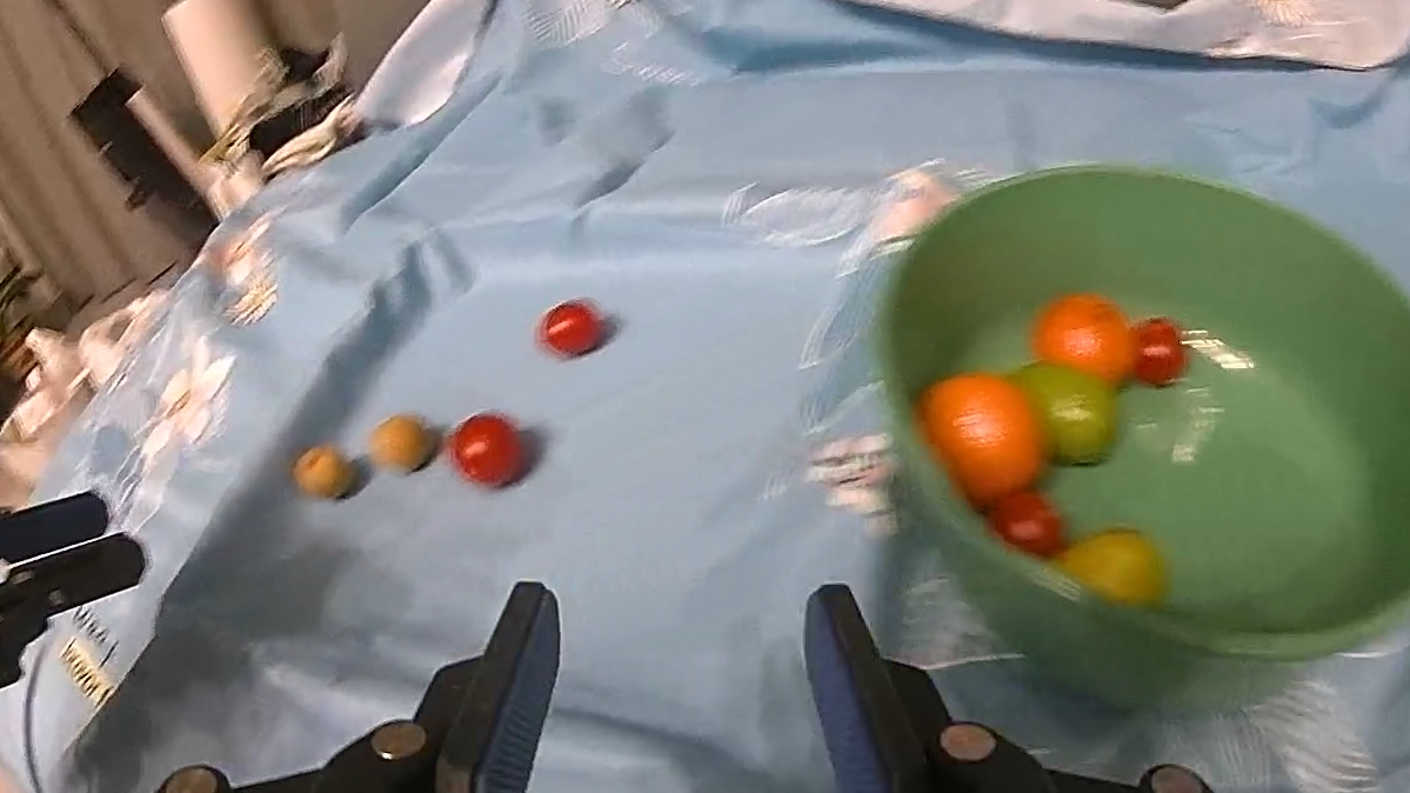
- the tomato seen at column 485, row 446 / the yellow-green fruit seen at column 400, row 441 distance (m): 0.051
- the tomato seen at column 485, row 446 aperture needed (m): 0.031
- nearer to lens (the white roll seen at column 224, row 42 / the tomato seen at column 485, row 446): tomato
